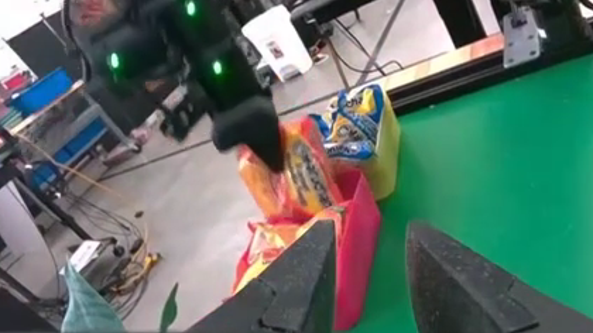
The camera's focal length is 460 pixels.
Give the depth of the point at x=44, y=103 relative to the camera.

436.1 centimeters

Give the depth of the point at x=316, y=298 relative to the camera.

7.2 centimeters

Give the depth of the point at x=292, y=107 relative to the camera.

365.2 centimeters

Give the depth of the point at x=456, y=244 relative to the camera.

8.8 centimeters

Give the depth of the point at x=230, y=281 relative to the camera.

221.0 centimeters

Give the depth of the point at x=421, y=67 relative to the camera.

82.1 centimeters

